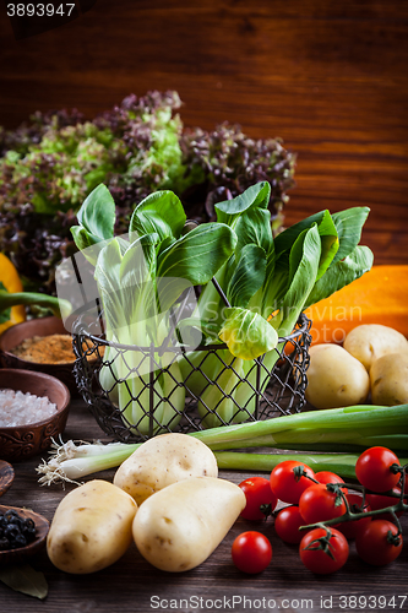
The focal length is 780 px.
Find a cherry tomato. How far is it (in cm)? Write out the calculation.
Position in the image: (324, 551)
Opposite edges: (299, 552), (348, 549)
Size in the image = √((348 - 299)² + (552 - 549)²) = 49 px
True size ≈ 2.9 cm
Depth = focal length · true size / size in the image = 780 · 2.9 / 49 = 46.2 cm
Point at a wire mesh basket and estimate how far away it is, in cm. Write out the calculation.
Position in the image: (185, 383)
Opposite edges: (77, 385), (305, 380)
Size in the image = √((305 - 77)² + (385 - 380)²) = 228 px
True size ≈ 17.2 cm
Depth = focal length · true size / size in the image = 780 · 17.2 / 228 = 58.8 cm
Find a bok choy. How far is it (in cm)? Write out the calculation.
Position in the image: (146, 298)
Opposite edges: (143, 433), (151, 195)
Size in the image = √((151 - 143)² + (433 - 195)²) = 238 px
True size ≈ 16.8 cm
Depth = focal length · true size / size in the image = 780 · 16.8 / 238 = 55.1 cm
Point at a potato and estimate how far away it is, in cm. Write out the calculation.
Position in the image: (186, 521)
Opposite edges: (140, 552), (239, 487)
Size in the image = √((239 - 140)² + (552 - 487)²) = 118 px
True size ≈ 7.0 cm
Depth = focal length · true size / size in the image = 780 · 7.0 / 118 = 46.3 cm
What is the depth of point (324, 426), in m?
0.570
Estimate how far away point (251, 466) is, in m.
0.564
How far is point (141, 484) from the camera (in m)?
0.502
